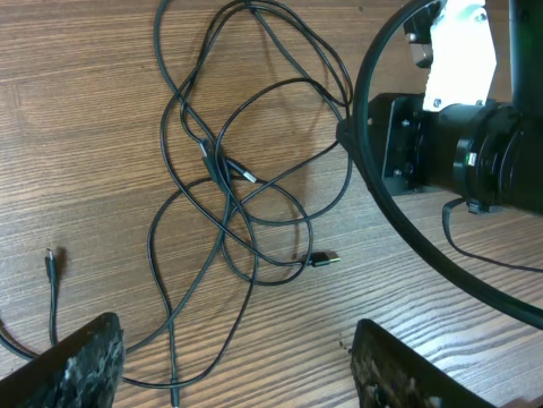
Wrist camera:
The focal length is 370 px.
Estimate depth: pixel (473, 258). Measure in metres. 0.443
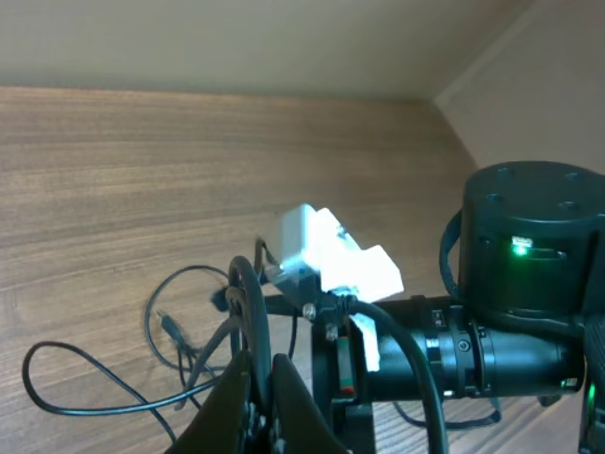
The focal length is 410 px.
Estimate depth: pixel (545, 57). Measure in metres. 0.858
